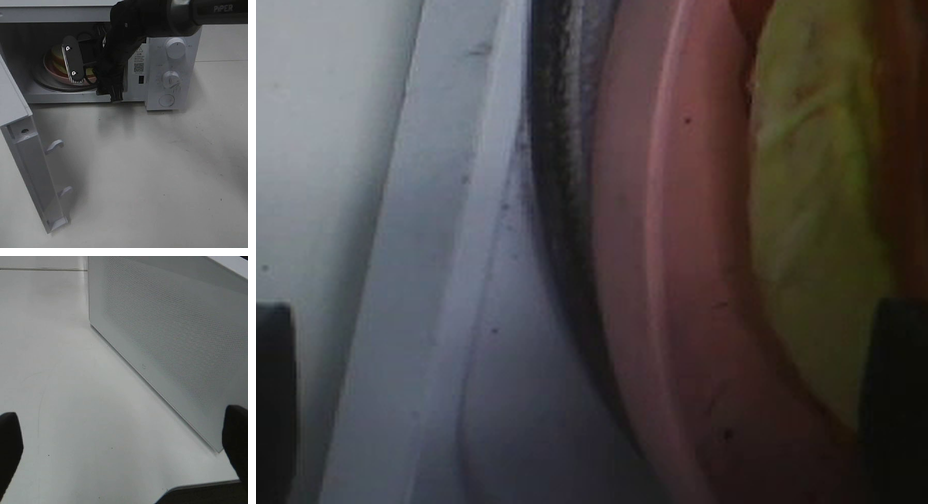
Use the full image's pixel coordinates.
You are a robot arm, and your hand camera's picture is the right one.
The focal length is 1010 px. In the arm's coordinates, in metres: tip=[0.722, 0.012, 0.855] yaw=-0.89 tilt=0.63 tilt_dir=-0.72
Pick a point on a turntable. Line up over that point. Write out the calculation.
Turntable: at (566, 8)
Spot straight below the gripper: (261, 155)
Offset right in the picture: about 0.039 m
Offset up in the picture: about 0.033 m
Picture right, in the arm's axes = (cos(yaw), sin(yaw)) = (cos(-0.89), sin(-0.89)) = (0.629, -0.777)
Picture up, in the arm's axes = (-sin(yaw), cos(yaw)) = (0.777, 0.629)
Move = offset right * picture right + offset up * picture up = 0.039 * (0.629, -0.777) + 0.033 * (0.777, 0.629) = (0.050, -0.010) m
Target = tip + move = (0.722, 0.012) + (0.050, -0.010) = (0.772, 0.002) m
Distance to move = sqrt(0.050^2 + (-0.010)^2) = 0.051 m
Lined up before the move (within 0.02 m)? 0.051 >= 0.02, so no
